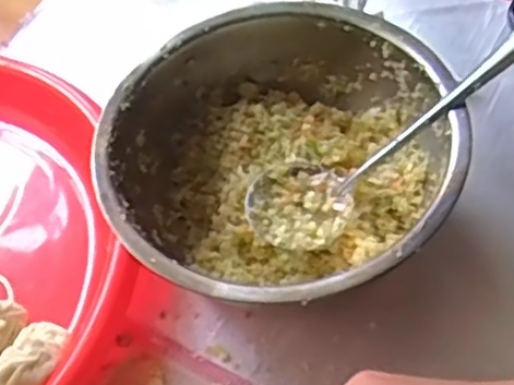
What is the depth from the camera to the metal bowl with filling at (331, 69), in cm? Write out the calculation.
Edge pixels: (91, 148), (472, 148)
Actual size parallel to the image plane ≈ 20.5 cm
Apparent size = 472 − 91 = 381 px
Focal length ≈ 730 px
Depth = focal length × actual size ÷ apparent size = 730 × 20.5 ÷ 381 = 39.3 cm
